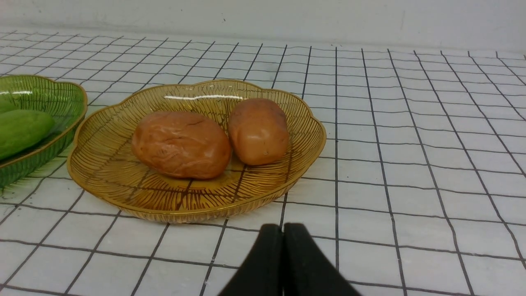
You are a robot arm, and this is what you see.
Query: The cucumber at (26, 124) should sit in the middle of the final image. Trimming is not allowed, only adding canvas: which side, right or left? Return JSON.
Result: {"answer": "left"}
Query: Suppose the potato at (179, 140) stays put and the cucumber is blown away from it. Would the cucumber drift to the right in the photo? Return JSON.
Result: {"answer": "no"}
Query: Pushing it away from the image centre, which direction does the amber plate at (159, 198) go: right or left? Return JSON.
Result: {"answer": "left"}
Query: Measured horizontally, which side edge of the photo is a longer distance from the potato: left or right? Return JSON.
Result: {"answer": "right"}
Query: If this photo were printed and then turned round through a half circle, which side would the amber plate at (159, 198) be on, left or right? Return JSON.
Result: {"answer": "right"}
